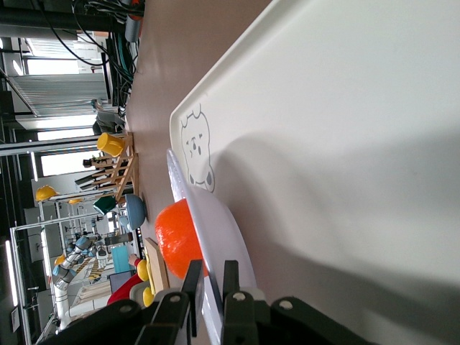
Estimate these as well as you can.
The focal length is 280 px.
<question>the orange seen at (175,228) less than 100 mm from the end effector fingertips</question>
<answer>yes</answer>
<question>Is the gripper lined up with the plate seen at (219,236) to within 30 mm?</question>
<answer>yes</answer>
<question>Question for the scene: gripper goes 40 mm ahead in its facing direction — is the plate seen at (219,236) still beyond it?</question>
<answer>no</answer>
